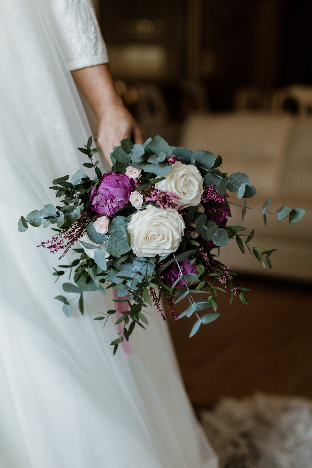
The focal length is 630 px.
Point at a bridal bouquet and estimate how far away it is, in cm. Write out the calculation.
Position in the image: (150, 231)
Opposite edges: (18, 229), (301, 217)
Apparent span = sqrt((301 - 18)**2 + (229 - 217)**2) = 283 px
True span ~ 41.9 cm
Depth = focal length * true span / apparent span = 630 * 41.9 / 283 = 93.3 cm
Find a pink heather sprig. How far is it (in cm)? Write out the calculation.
Position in the image: (68, 235)
Opposite edges: (49, 250), (93, 214)
Apparent span = sqrt((93 - 49)**2 + (250 - 214)**2) = 57 px
True span ~ 8.5 cm
Depth = focal length * true span / apparent span = 630 * 8.5 / 57 = 93.9 cm
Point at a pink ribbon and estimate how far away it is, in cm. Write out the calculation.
Position in the image: (121, 326)
Opposite edges: (116, 289), (127, 357)
Apparent span = sqrt((127 - 116)**2 + (357 - 289)**2) = 69 px
True span ~ 12.4 cm
Depth = focal length * true span / apparent span = 630 * 12.4 / 69 = 113.2 cm
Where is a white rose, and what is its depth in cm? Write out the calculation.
Position in the image: (156, 231)
Opposite edges: (130, 240), (184, 222)
Apparent span = sqrt((184 - 130)**2 + (240 - 222)**2) = 57 px
True span ~ 8.0 cm
Depth = focal length * true span / apparent span = 630 * 8.0 / 57 = 88.4 cm
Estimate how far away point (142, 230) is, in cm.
87.5
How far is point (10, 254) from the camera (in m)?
0.979
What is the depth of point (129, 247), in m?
0.908
